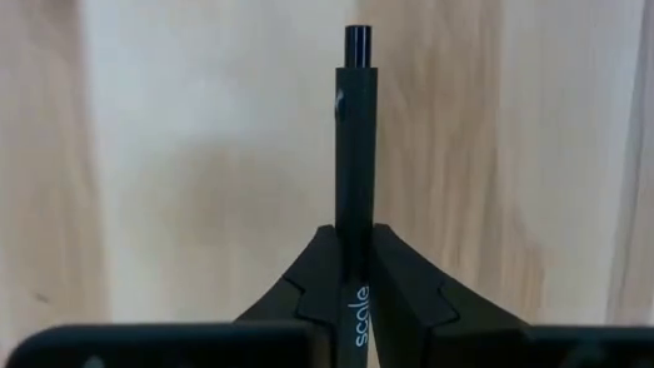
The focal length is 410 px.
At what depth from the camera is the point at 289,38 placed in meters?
0.129

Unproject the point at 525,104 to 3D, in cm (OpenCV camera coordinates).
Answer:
(6.5, -2.6, 13.2)

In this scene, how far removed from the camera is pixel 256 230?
141 mm

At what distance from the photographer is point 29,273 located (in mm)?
145

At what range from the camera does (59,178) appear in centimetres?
13.8

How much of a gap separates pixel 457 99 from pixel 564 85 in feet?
0.115

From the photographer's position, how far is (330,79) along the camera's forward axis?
0.131m

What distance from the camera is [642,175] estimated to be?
0.448 feet

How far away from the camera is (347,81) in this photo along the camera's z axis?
0.293 feet

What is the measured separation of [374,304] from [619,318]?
0.374 feet

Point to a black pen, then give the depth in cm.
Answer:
(353, 135), 9.1 cm

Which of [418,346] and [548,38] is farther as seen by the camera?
[548,38]

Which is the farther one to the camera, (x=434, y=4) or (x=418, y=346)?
(x=434, y=4)

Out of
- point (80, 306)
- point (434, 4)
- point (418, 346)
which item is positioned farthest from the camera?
point (80, 306)

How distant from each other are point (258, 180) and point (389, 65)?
5.8 centimetres

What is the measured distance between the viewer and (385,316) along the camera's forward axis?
80 millimetres

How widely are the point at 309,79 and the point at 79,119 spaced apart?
7.9 centimetres

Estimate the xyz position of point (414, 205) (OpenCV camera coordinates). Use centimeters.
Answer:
(3.0, 0.7, 13.9)
